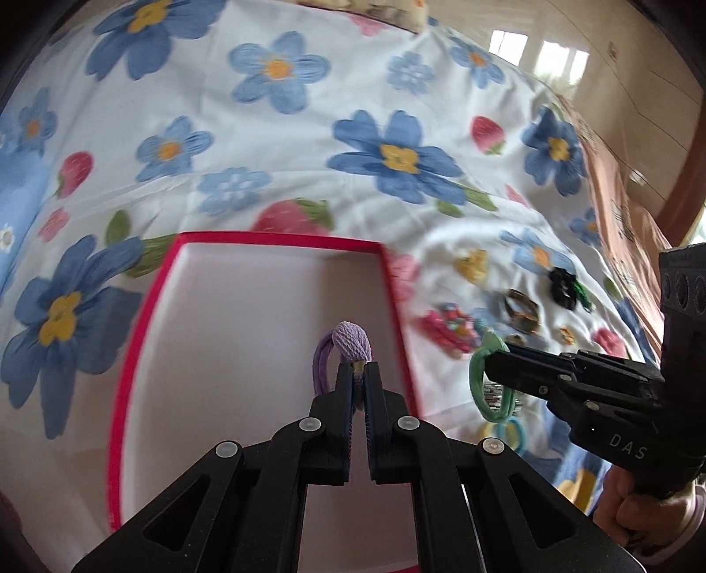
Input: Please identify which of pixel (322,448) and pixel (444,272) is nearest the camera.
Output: pixel (322,448)
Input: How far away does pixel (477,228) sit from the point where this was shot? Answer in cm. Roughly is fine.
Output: 39
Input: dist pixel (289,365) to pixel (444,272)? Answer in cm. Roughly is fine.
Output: 21
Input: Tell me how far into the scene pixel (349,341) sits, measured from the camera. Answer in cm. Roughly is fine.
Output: 14
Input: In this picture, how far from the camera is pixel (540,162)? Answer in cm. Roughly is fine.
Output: 56
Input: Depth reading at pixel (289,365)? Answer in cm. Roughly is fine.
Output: 20
